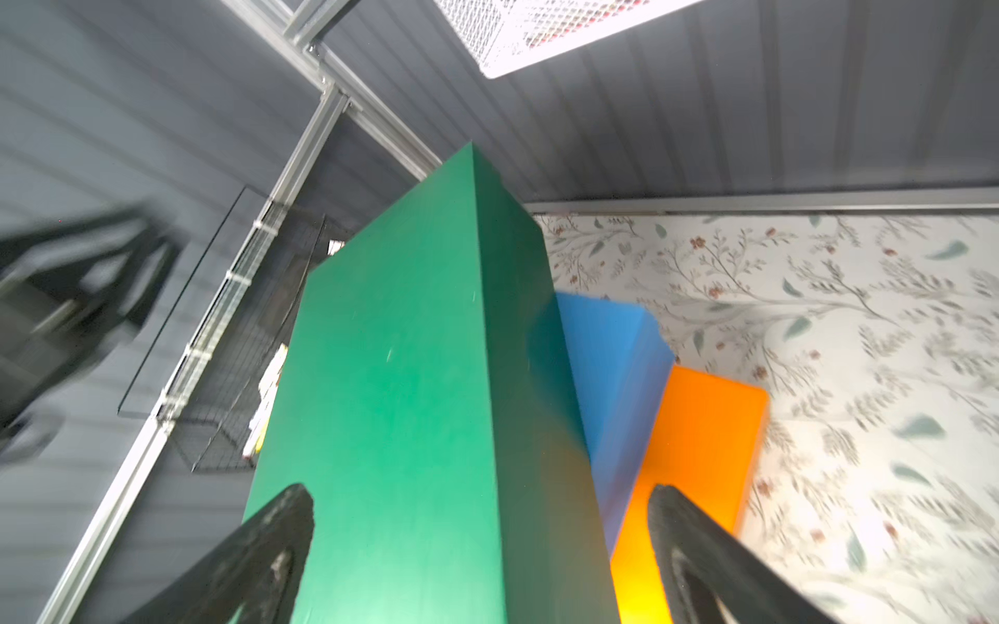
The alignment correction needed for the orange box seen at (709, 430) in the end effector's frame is 199 mm right and 143 mm down.
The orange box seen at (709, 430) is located 300 mm from the end effector's fingertips.
